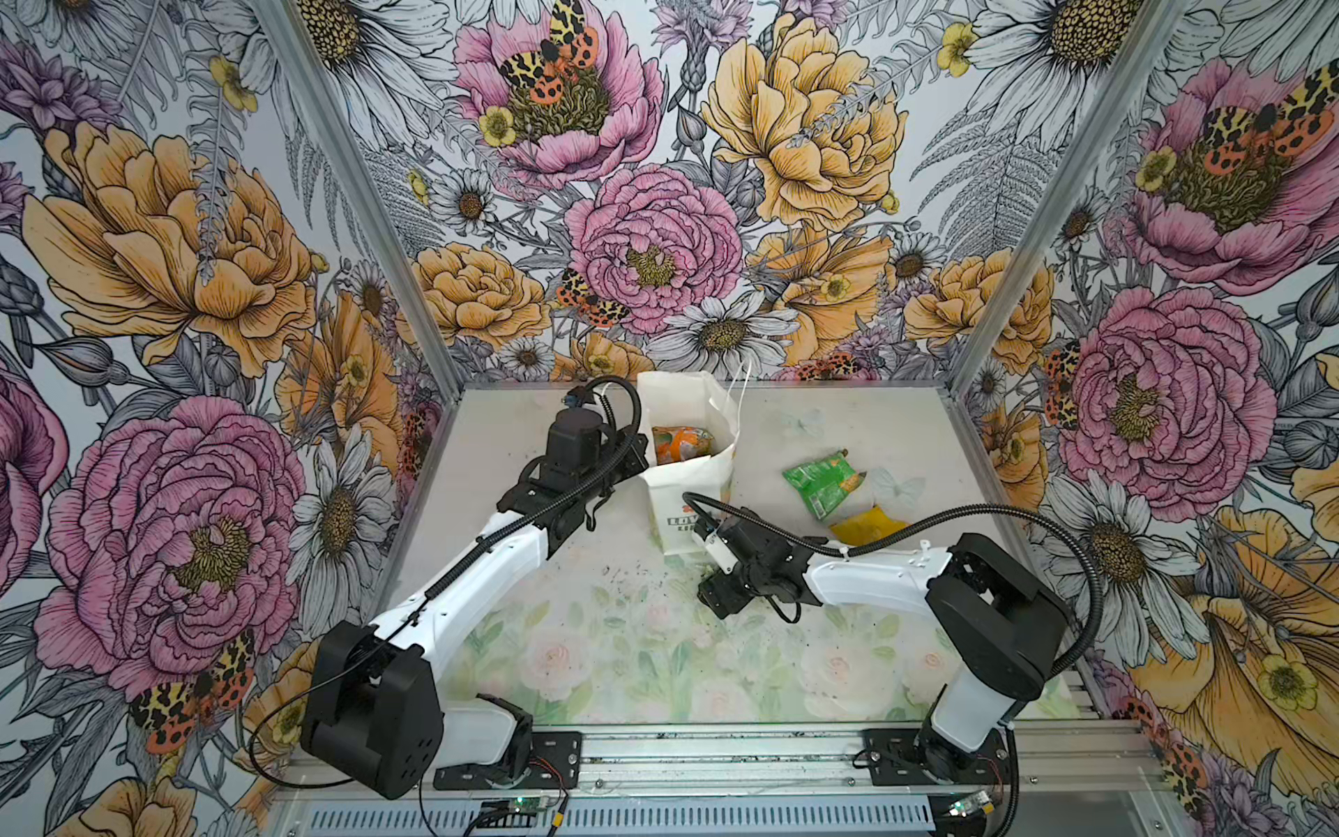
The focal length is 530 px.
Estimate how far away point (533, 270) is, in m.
1.05
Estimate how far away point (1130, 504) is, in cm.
80.7
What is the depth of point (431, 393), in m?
1.19
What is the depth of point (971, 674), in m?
0.51
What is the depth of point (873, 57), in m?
0.79
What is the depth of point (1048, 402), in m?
0.98
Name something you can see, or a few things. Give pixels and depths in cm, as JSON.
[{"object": "orange snack bag", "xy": [671, 444], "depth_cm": 96.2}, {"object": "aluminium front rail", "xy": [619, 762], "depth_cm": 76.9}]
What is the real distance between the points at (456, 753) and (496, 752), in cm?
9.2
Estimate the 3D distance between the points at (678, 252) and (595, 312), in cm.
22.8
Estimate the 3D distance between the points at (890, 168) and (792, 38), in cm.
26.9
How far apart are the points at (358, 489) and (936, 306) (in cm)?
117.5
